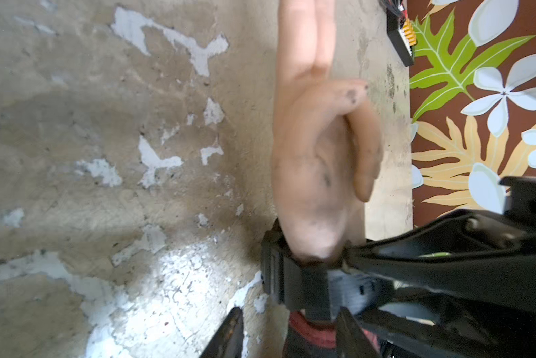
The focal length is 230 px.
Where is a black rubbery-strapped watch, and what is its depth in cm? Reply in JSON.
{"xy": [318, 289], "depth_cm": 10.6}
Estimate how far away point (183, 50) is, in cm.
12.3
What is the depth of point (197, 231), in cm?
13.0
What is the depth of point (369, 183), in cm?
11.9
